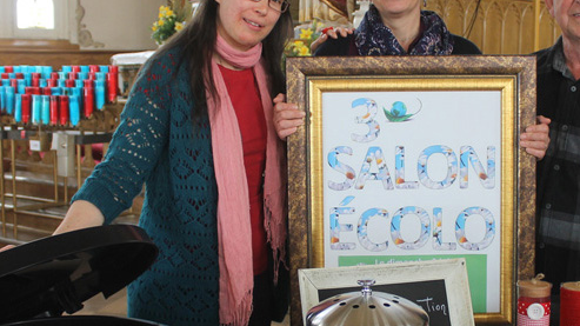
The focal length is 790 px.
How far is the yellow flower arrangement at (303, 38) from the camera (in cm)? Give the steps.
Opposite edges: (315, 19), (296, 56)
True span ~ 29.7 cm
Span in the image = sqrt((315 - 296)**2 + (56 - 19)**2) = 42 px
Distance = focal length * true span / span in the image = 790 * 29.7 / 42 = 558.6 cm
